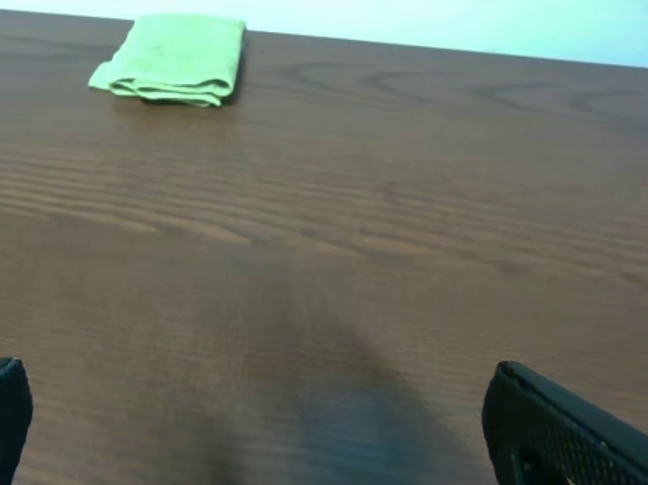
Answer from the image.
In this image, is the cloth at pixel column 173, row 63 less than 20 cm from the tips of the fingers? Answer in JSON. -> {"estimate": false}
